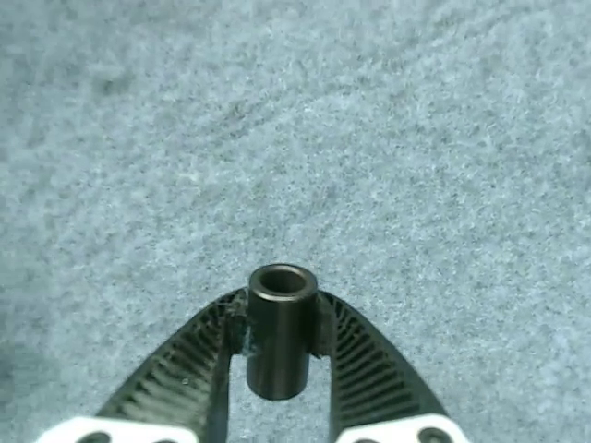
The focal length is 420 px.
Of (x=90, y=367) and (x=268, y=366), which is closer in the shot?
(x=268, y=366)

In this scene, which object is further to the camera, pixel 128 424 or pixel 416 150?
pixel 416 150

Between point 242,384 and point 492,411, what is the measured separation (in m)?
0.101

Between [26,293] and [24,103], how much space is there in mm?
80

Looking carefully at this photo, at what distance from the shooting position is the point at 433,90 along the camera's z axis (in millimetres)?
169

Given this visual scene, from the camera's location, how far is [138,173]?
0.173 meters

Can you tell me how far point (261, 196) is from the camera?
0.171m

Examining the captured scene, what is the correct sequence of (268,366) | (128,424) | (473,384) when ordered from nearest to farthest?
(128,424) → (268,366) → (473,384)

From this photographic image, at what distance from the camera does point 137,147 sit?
6.82 inches

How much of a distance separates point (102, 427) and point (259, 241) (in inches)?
4.12

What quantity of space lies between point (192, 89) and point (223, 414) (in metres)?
0.130

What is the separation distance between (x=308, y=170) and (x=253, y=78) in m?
0.044

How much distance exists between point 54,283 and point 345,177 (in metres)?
0.129

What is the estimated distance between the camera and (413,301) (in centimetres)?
16.9

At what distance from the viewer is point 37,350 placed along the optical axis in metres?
0.175

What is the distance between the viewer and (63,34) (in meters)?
0.174

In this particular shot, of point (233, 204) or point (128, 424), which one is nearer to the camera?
point (128, 424)

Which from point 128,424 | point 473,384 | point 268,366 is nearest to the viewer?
point 128,424

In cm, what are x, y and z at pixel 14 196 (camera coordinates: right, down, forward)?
(-12.3, -1.1, 17.5)

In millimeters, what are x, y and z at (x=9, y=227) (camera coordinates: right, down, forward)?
(-125, 2, 176)

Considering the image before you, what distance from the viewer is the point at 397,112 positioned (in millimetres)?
169

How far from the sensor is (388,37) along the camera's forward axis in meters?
0.169

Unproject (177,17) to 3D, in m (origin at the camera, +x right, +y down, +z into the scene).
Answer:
(-0.053, -0.084, 0.172)
